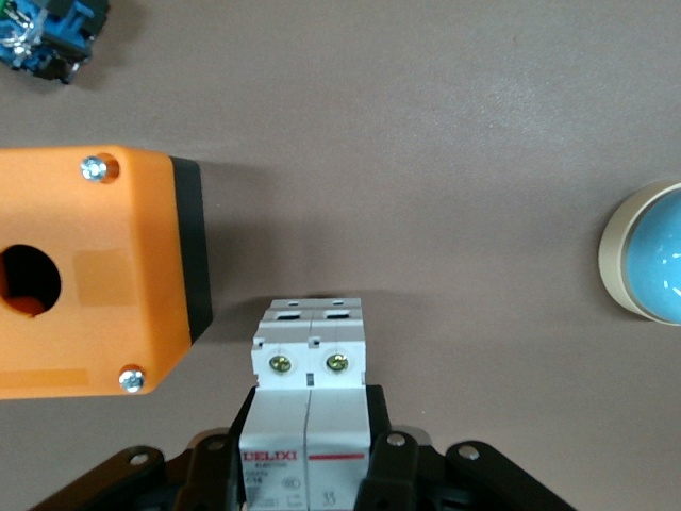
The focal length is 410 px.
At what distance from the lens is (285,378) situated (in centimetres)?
12.8

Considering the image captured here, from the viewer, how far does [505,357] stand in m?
0.194

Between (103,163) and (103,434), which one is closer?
(103,163)

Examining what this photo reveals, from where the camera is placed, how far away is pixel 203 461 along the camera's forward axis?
0.352 ft

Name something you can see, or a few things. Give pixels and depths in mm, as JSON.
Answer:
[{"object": "breaker", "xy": [96, 289], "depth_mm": 121}]

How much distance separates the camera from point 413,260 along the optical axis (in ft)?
0.609

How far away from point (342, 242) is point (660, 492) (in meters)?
0.206

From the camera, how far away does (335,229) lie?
7.21 inches

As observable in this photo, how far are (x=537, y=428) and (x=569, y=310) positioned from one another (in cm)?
6.1

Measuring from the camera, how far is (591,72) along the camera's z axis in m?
0.172

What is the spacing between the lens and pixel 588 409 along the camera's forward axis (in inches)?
7.84

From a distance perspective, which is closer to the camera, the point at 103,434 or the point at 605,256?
the point at 605,256

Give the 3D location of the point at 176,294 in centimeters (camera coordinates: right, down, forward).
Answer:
(-5.9, 1.3, 14.6)

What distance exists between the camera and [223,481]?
9.3cm

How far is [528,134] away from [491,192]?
0.029 m

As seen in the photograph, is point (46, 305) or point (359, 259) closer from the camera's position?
point (46, 305)

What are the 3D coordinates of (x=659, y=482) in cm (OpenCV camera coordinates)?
(16.0, 11.4, 20.7)

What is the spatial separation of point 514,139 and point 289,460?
152 millimetres
